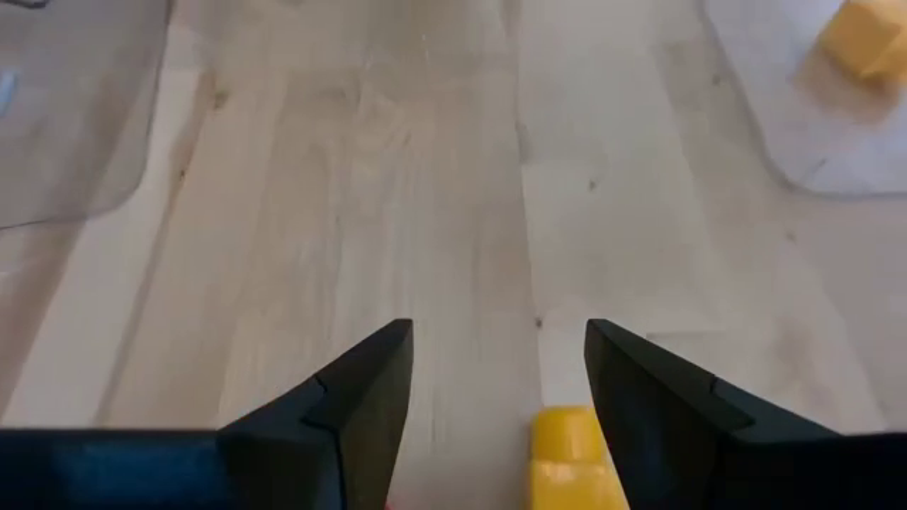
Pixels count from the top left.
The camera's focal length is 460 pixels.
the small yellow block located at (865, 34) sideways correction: right: 23 centimetres
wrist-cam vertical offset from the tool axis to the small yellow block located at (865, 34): up: 8 centimetres
